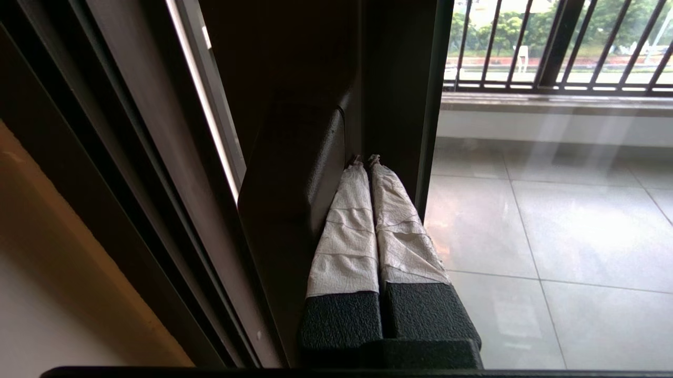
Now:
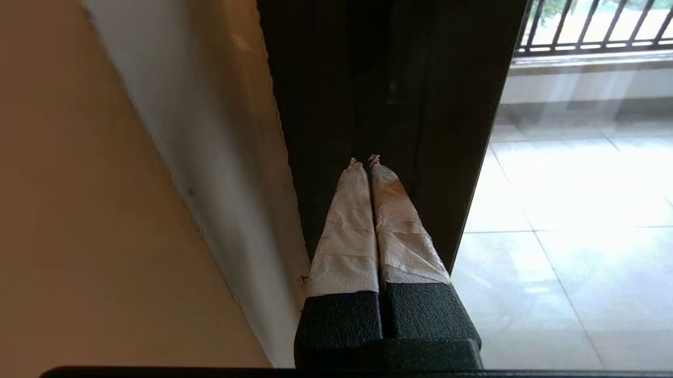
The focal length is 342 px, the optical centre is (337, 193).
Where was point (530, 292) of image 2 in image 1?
[526, 344]
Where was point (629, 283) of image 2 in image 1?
[641, 354]
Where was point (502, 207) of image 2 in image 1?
[515, 248]
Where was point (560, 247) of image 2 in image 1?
[569, 300]
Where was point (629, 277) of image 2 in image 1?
[643, 348]
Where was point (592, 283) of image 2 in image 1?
[598, 346]
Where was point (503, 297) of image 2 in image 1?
[495, 343]
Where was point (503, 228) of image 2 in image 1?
[510, 271]
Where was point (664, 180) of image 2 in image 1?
out of view
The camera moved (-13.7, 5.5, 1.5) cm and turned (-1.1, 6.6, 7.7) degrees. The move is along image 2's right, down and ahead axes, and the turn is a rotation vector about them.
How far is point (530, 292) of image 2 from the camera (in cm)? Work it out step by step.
Match in image 1: (526, 344)
Lens distortion: small
With the camera's turn undone = (526, 344) rotated by (1.1, -6.6, -7.7) degrees = (493, 306)
Parallax in x = 493 − 530 = -37 px
Pixels from centre = 493 − 337 = 156 px
Depth = (focal length × move right − pixels from centre × move ahead) ÷ parallax = (342 × (-13.7) − 156 × 1.5) ÷ (-37) = (-4685.4 − 234) ÷ (-37) = -4919.4 ÷ (-37) = 133.0 cm
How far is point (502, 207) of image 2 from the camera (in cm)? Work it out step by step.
Match in image 1: (515, 248)
Lens distortion: small
With the camera's turn undone = (515, 248) rotated by (1.1, -6.6, -7.7) degrees = (472, 218)
Parallax in x = 472 − 502 = -30 px
Pixels from centre = 472 − 337 = 135 px
Depth = (focal length × move right − pixels from centre × move ahead) ÷ parallax = (342 × (-13.7) − 135 × 1.5) ÷ (-30) = (-4685.4 − 202.5) ÷ (-30) = -4887.9 ÷ (-30) = 162.9 cm
